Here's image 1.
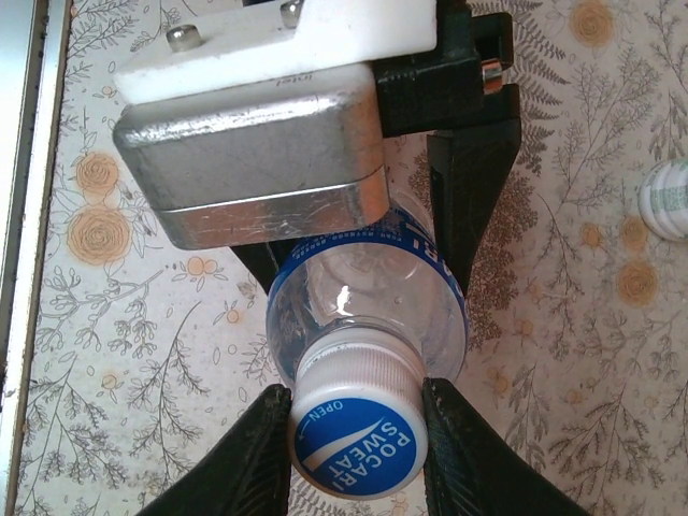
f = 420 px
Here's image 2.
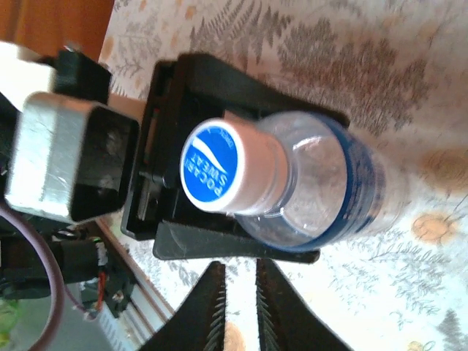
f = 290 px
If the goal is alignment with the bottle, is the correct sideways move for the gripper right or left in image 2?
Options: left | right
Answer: right
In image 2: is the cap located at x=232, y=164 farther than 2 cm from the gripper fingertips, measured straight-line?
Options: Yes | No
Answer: Yes
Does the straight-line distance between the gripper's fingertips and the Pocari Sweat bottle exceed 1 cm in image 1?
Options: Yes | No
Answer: Yes
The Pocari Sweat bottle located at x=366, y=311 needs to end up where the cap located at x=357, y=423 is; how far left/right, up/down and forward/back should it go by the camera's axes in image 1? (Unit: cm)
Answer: left: 0.3 cm; down: 1.9 cm; back: 2.6 cm
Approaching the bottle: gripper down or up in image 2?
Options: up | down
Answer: up
